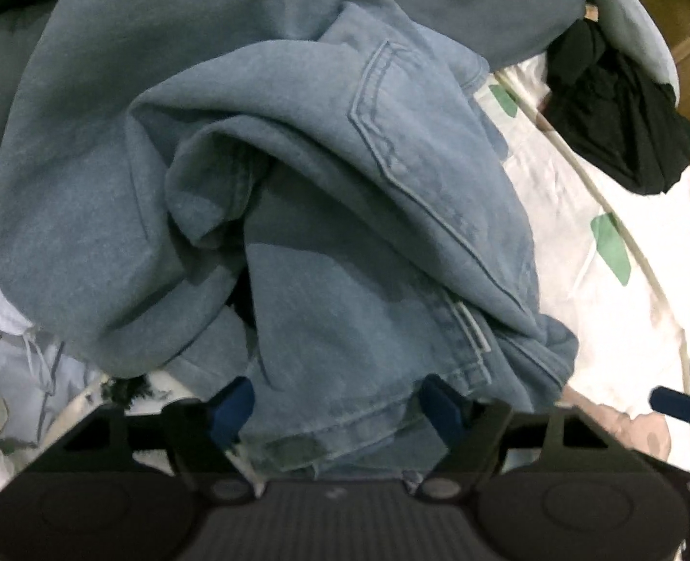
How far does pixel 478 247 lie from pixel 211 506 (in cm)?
14.9

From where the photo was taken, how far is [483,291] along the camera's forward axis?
0.161 m

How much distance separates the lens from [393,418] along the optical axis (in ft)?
0.482

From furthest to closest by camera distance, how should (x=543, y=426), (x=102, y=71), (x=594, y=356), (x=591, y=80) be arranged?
(x=591, y=80)
(x=594, y=356)
(x=102, y=71)
(x=543, y=426)

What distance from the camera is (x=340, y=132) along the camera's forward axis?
13.5 centimetres

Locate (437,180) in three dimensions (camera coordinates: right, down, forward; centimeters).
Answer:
(4.2, -4.5, 15.3)

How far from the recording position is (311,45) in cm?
15.1

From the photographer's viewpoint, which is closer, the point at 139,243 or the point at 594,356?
the point at 139,243

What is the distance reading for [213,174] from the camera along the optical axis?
158 millimetres

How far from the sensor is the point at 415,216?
5.64 inches

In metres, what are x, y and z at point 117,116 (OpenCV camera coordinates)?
(-0.126, -0.093, 0.154)

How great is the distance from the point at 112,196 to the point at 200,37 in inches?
3.90

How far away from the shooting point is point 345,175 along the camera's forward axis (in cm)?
14.5

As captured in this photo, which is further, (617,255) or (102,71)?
(617,255)

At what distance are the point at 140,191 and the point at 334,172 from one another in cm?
10.3

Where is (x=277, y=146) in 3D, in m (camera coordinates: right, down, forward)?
(-0.028, -0.056, 0.139)

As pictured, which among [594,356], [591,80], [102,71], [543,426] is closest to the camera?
[543,426]

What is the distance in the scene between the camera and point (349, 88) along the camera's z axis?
0.147 meters

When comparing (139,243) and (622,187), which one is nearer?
(139,243)

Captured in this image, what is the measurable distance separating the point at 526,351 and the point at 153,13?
0.271 m

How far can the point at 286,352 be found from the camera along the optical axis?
0.536 ft

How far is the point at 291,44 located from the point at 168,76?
68mm

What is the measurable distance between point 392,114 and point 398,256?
6.8 cm
